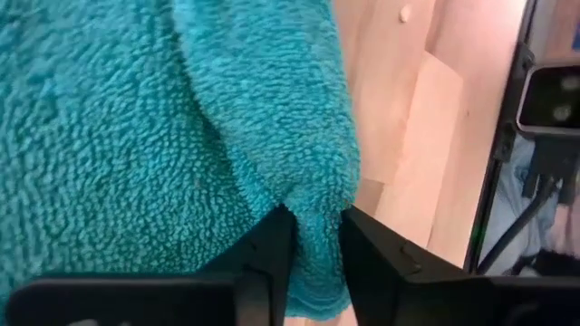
Is the teal towel at [317, 231] less than 0.028 m from the gripper's fingertips? True or false? -> True.
